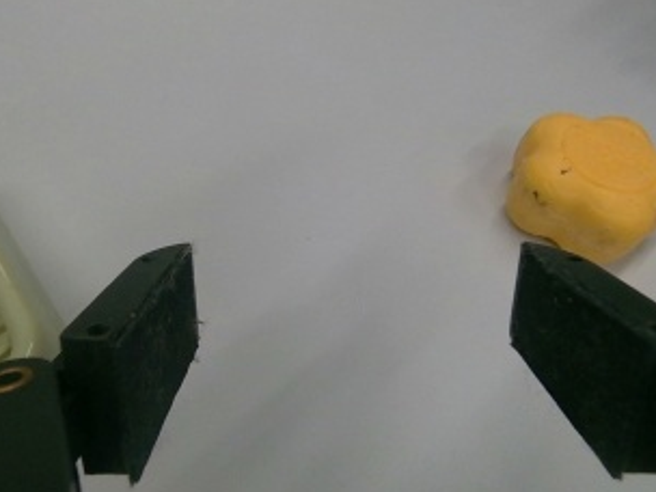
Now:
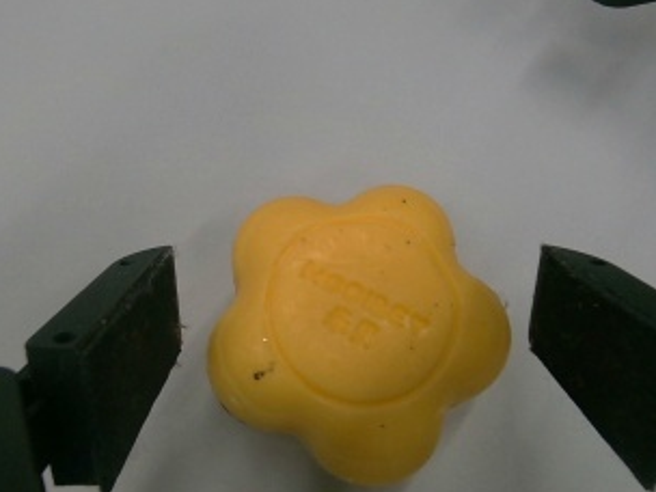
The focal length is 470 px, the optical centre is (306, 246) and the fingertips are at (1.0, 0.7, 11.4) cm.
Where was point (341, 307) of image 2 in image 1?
[602, 153]
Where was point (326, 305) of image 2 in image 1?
[595, 152]
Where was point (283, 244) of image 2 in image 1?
[567, 127]
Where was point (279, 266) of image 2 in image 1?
[566, 135]
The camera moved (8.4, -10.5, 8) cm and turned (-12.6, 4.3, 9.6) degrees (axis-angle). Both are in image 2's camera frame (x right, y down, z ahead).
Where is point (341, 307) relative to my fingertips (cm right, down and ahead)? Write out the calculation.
Same point in image 1: (602, 153)
Lens distortion: small
Corrected for the turn = (602, 153) rotated by (12.6, -4.3, -9.6) degrees = (548, -3)
Disparity in y = -3 − 307 = -310 px
Pixels from centre = -3 − 246 = -249 px
Depth = (focal length × move down − pixels from centre × move ahead) / disparity = (470 × (-10.5) − (-249) × 8) / (-310) = (-4935 − (-1992)) / (-310) = -2943 / (-310) = 9.5 cm
Right of the camera = (x − centre x) × depth / focal length = (341 − 306) × 9.5 / 470 = 0.7 cm
Down from the camera = (y − centre y) × depth / focal length = (307 − 246) × 9.5 / 470 = 1.2 cm
Offset = (right, down, depth) − fingertips = (0.7, 1.2, 9.5) − (1.0, 0.7, 11.4) = (-0.3, 0.5, -1.9) cm
Would the fingertips close on that exact spot? yes
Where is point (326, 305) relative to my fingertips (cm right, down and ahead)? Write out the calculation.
Same point in image 1: (595, 152)
Lens distortion: small
Corrected for the turn = (595, 152) rotated by (12.6, -4.3, -9.6) degrees = (541, -3)
Disparity in y = -3 − 305 = -308 px
Pixels from centre = -3 − 246 = -249 px
Depth = (focal length × move down − pixels from centre × move ahead) / disparity = (470 × (-10.5) − (-249) × 8) / (-308) = (-4935 − (-1992)) / (-308) = -2943 / (-308) = 9.6 cm
Right of the camera = (x − centre x) × depth / focal length = (326 − 306) × 9.6 / 470 = 0.4 cm
Down from the camera = (y − centre y) × depth / focal length = (305 − 246) × 9.6 / 470 = 1.2 cm
Offset = (right, down, depth) − fingertips = (0.4, 1.2, 9.6) − (1.0, 0.7, 11.4) = (-0.6, 0.5, -1.8) cm
Would the fingertips close on that exact spot? yes
